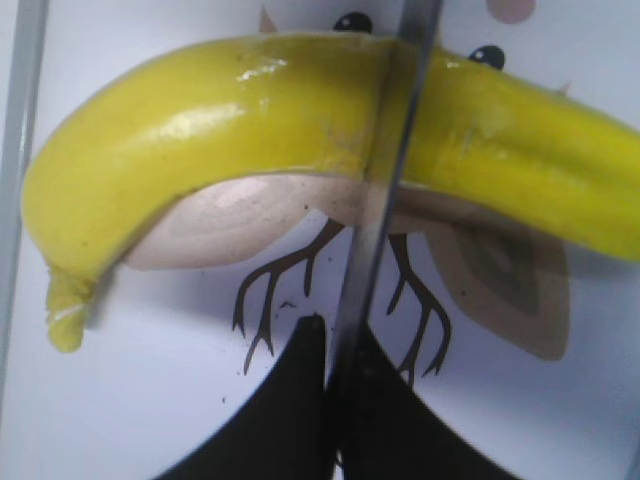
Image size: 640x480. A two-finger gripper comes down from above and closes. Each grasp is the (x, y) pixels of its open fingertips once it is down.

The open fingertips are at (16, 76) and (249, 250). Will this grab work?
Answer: Yes

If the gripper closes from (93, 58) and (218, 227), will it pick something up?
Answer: Yes

